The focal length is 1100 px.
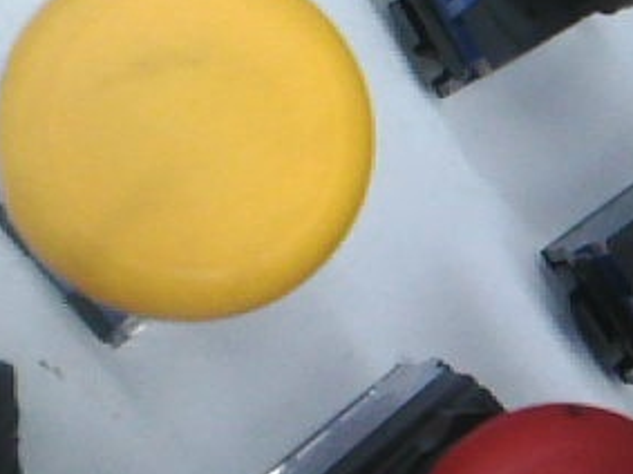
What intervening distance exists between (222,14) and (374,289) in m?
0.089

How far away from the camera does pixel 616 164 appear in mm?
206

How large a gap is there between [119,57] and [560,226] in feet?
0.373

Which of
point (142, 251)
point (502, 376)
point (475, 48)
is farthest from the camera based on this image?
point (502, 376)

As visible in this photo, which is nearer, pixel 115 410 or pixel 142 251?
pixel 142 251

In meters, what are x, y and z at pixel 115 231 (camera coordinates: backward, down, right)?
(-0.108, -0.001, -0.019)

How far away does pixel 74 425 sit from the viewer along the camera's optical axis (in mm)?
180

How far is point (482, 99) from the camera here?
7.92 inches

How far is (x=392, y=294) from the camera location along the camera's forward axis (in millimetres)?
194

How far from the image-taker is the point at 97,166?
0.355ft

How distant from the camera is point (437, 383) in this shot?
0.165m

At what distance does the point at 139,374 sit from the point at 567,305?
7.7 cm

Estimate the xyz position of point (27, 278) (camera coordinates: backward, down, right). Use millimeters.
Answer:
(-180, 6, -46)

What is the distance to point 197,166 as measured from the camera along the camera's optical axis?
0.363 ft

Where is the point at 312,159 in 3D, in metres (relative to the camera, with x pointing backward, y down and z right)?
(-0.114, -0.008, 0.000)

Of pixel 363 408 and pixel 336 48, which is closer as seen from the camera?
pixel 336 48

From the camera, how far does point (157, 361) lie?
18.3 cm

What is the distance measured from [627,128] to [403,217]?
0.161ft

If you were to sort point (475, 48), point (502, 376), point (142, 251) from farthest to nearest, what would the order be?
1. point (502, 376)
2. point (475, 48)
3. point (142, 251)

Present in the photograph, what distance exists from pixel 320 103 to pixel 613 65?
4.38 inches

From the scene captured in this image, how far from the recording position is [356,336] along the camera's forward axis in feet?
0.629

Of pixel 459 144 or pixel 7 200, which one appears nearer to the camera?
pixel 7 200

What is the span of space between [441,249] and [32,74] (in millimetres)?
102
